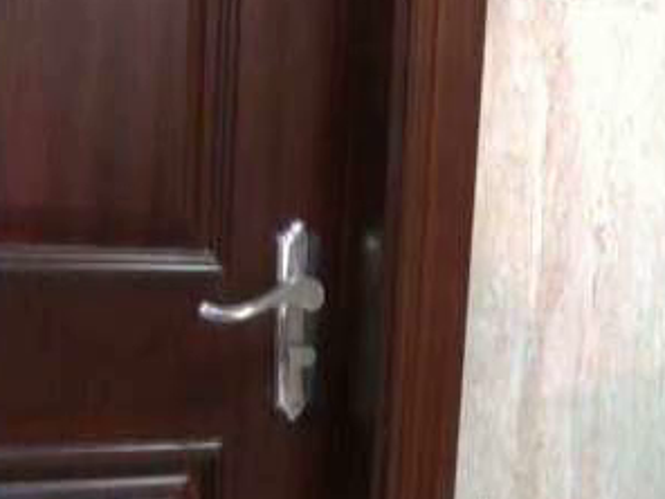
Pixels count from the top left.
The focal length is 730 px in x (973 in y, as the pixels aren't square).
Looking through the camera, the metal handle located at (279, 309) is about 69.5 cm away.
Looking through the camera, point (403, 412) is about 64.6 cm away.
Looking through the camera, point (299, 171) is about 70.7 cm away.
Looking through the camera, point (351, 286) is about 70.4 cm away.
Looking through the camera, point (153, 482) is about 68.8 cm away.
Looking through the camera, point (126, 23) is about 64.3 cm away.
